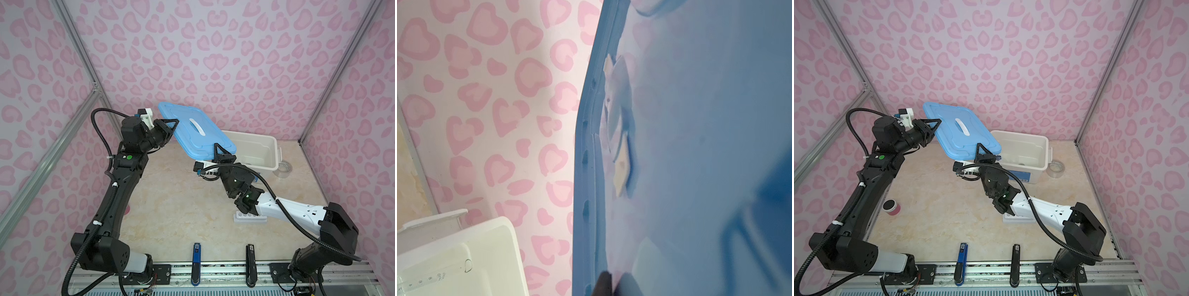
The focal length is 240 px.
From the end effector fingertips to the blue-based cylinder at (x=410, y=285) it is 44.1 cm.
